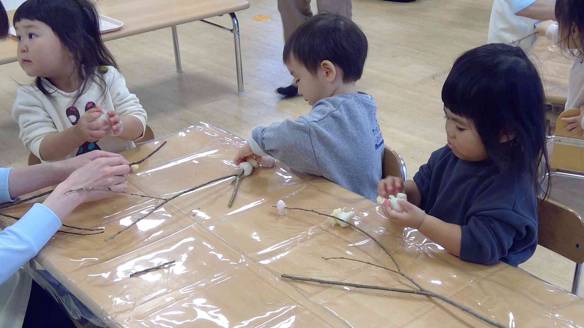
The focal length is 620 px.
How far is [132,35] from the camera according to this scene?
3200 millimetres

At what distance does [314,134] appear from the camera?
61.5 inches

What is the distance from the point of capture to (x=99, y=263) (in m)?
1.24

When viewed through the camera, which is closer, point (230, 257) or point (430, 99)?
point (230, 257)

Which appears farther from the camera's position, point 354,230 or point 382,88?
point 382,88

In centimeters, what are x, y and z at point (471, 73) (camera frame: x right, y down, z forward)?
(38, -19, 130)

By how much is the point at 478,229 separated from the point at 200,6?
2718mm

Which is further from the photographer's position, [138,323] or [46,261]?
[46,261]

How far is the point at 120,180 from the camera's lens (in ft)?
4.86

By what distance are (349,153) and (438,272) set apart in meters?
0.52

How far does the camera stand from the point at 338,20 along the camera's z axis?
5.87ft

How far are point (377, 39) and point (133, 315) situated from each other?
4.08 metres

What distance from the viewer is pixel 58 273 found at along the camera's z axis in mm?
1227

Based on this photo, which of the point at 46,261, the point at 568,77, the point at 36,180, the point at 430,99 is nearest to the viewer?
the point at 46,261

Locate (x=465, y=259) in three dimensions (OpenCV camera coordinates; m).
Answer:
(0.34, 0.19, 1.21)

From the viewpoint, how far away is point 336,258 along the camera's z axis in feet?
4.03

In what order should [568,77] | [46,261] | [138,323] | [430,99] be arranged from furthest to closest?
1. [430,99]
2. [568,77]
3. [46,261]
4. [138,323]

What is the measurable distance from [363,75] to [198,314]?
325cm

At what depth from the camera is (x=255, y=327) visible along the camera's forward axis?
105cm

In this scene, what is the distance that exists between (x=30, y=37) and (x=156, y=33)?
11.4ft

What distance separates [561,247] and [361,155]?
543mm

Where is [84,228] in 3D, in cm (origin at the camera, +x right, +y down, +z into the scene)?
(-45, 14, 137)

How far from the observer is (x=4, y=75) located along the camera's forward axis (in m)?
4.33
